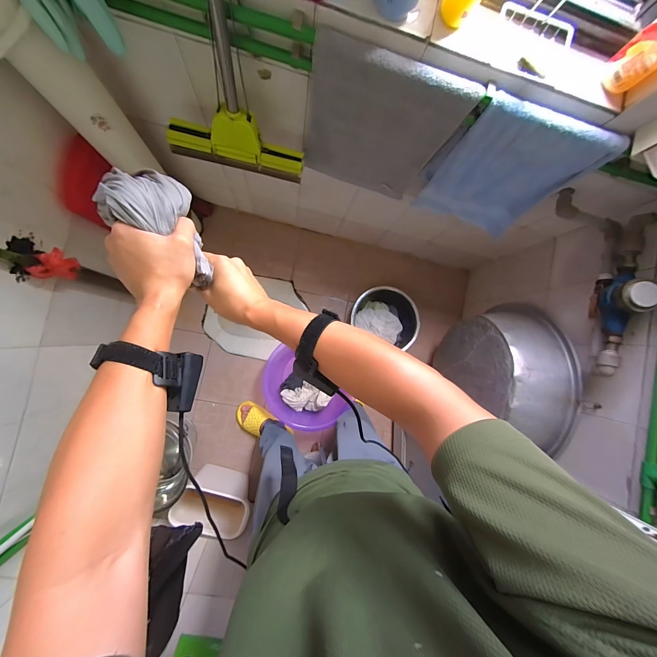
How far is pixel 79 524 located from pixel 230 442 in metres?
1.206

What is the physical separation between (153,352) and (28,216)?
70.6 cm

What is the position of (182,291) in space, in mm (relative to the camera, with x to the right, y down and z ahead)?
(-172, -43, 335)

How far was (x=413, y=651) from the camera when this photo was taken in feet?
0.668

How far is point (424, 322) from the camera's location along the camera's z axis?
61.06 inches

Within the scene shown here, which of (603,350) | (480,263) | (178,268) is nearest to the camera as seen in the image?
(178,268)

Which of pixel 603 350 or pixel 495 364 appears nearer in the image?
pixel 603 350

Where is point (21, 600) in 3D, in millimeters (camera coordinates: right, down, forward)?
(-192, 170, 178)

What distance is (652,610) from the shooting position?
14.0 centimetres

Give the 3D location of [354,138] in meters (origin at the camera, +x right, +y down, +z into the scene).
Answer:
(0.065, -0.472, 0.709)

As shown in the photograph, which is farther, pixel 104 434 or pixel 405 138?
pixel 405 138

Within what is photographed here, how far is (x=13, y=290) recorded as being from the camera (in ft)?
2.201

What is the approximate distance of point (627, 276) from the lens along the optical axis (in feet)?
2.378

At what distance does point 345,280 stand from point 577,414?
3.444 ft

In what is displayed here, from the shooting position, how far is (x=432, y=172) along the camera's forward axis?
0.766 m

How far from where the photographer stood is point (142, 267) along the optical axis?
1.046 feet

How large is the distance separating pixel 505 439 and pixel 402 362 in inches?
4.13

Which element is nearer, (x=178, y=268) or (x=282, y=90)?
(x=178, y=268)

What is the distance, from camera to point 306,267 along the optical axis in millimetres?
1399

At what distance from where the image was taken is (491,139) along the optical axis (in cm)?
64.1

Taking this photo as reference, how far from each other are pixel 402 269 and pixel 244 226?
82.1 cm

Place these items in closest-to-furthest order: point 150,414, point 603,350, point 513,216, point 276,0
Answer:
point 150,414 → point 276,0 → point 603,350 → point 513,216

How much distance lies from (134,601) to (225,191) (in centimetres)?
134.3
